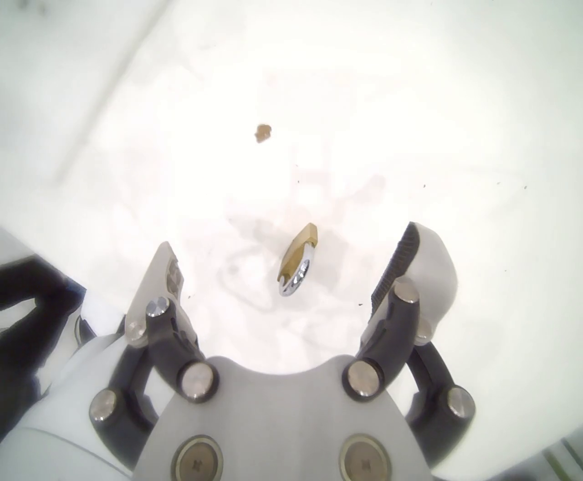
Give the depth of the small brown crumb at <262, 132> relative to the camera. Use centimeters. 16.5 centimeters.
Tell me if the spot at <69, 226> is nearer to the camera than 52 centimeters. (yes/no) Yes.
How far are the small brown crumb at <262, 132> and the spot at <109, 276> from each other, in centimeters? 21.6 centimeters.
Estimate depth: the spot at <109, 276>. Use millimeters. 224 millimeters.
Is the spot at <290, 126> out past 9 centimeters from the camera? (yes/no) Yes.
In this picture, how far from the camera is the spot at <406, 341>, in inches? 2.7 inches.
